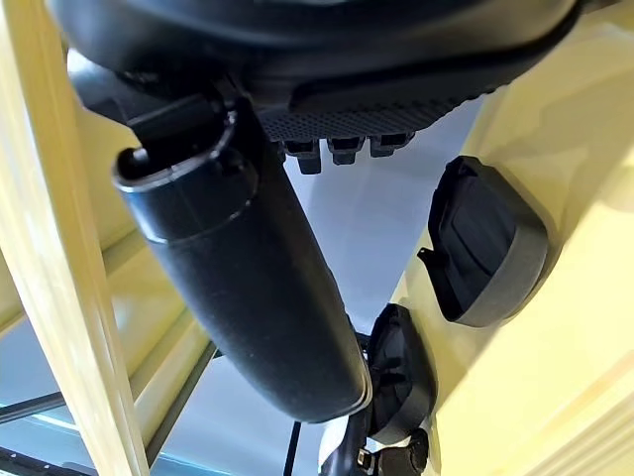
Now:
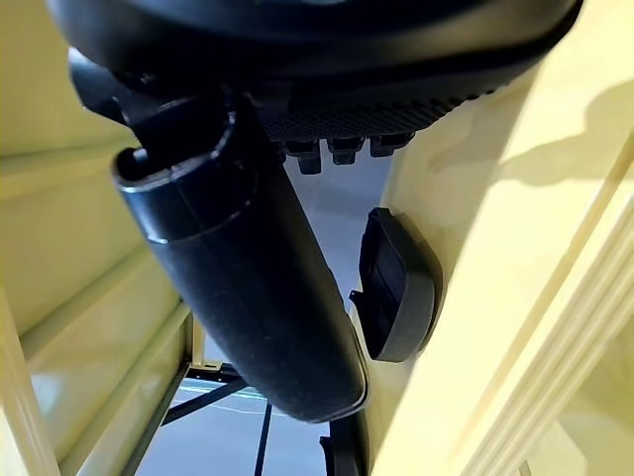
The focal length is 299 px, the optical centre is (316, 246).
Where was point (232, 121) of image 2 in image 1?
on the gripper
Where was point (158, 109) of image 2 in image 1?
on the gripper
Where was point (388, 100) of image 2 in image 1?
on the gripper
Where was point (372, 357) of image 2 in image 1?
[450, 319]
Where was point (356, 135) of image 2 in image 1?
on the gripper
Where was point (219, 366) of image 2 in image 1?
hidden
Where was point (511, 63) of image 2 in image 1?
on the gripper
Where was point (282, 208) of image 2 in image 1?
on the gripper
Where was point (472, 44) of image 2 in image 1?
on the gripper
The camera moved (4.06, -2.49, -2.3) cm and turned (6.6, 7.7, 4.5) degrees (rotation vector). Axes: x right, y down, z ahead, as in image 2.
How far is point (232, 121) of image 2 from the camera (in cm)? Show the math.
Match in image 1: it moves with the camera, so can't triangulate
Depth by eye: about 5.5 cm
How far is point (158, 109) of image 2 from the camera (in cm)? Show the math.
Match in image 1: it moves with the camera, so can't triangulate
Depth by eye: about 5.4 cm
